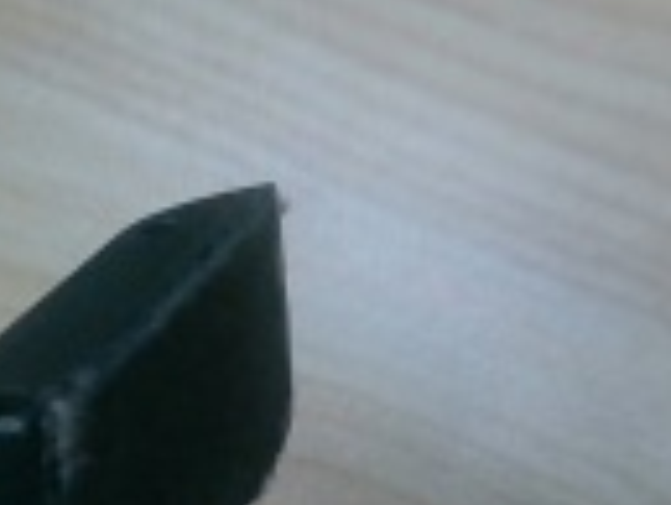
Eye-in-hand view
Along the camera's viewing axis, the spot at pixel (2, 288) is 16.2 centimeters out.
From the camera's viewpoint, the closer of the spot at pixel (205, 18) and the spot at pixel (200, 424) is the spot at pixel (200, 424).
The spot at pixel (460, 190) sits 15.3 centimeters from the camera.
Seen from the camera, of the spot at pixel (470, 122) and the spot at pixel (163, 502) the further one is the spot at pixel (470, 122).
